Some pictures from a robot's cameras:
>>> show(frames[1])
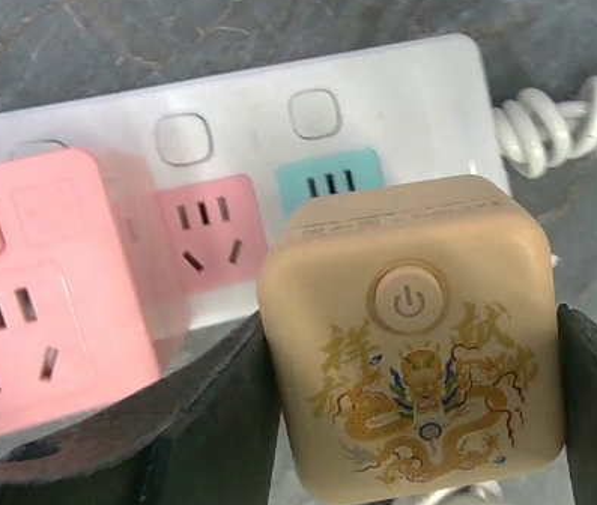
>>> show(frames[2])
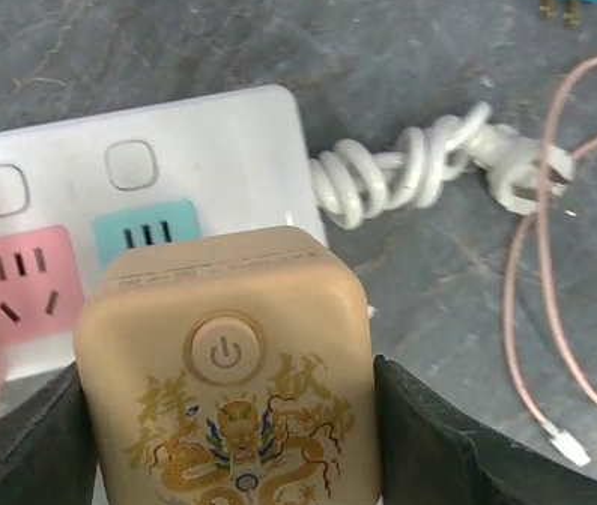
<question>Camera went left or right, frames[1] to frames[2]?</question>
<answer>Right.</answer>
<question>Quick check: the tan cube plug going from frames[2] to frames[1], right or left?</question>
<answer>Right.</answer>
